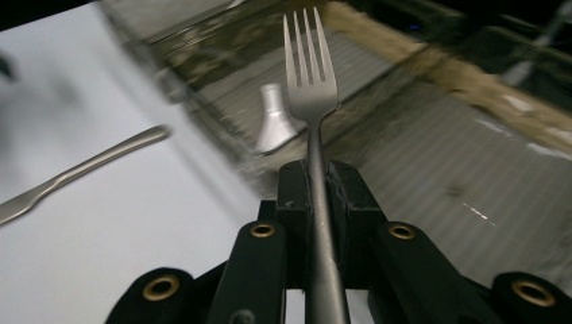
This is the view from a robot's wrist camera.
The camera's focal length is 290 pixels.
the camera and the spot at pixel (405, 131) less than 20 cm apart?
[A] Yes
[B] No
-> B
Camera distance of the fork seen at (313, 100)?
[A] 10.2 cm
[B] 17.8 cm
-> B
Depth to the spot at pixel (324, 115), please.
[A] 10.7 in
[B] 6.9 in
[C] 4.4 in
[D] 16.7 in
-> B
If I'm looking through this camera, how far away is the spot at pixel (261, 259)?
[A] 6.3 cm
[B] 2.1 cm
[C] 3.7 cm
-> A
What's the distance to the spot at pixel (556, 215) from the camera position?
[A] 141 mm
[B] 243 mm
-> B
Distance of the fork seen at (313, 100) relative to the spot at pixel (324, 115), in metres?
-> 0.012 m.
